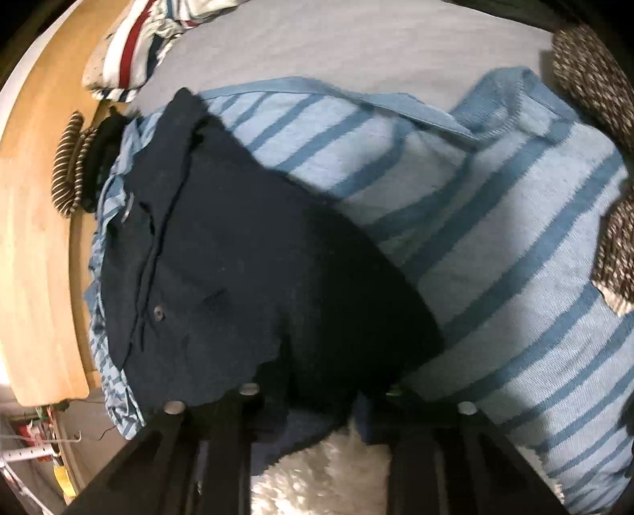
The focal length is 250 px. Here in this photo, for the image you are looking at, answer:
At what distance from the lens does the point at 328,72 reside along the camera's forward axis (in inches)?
6.19

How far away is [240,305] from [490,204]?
17.3cm

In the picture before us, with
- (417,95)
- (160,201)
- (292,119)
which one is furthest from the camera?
(160,201)

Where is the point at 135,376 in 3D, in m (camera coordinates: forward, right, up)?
(0.329, -0.339, -0.212)

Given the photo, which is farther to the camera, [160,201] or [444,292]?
[160,201]

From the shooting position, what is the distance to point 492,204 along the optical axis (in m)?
0.10

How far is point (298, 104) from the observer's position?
0.546ft

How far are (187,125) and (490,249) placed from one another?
29.8 cm

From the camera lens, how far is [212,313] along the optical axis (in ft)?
0.62

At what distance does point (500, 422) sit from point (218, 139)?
31.0 centimetres

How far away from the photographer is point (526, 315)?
91 mm

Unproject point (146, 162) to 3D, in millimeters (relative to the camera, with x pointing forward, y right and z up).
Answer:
(280, -246, 144)

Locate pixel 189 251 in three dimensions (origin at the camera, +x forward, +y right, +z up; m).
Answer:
(0.217, -0.122, 0.008)

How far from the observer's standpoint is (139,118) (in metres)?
0.38

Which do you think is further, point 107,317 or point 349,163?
point 107,317

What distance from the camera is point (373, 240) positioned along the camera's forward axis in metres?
0.13

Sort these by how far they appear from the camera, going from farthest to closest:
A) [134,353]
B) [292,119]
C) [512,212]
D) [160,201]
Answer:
1. [134,353]
2. [160,201]
3. [292,119]
4. [512,212]

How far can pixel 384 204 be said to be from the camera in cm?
13.0

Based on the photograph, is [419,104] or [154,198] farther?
[154,198]

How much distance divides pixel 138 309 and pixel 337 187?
338 millimetres

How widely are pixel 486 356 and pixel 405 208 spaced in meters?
0.09

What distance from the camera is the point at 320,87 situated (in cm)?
15.5
